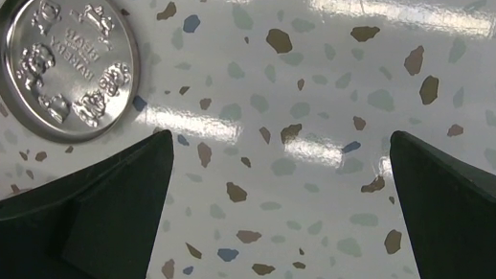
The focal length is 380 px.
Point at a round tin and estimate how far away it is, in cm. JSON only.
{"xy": [62, 46], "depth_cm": 31.6}
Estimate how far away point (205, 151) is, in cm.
30.7
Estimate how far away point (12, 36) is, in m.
0.323
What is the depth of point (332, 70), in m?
0.276
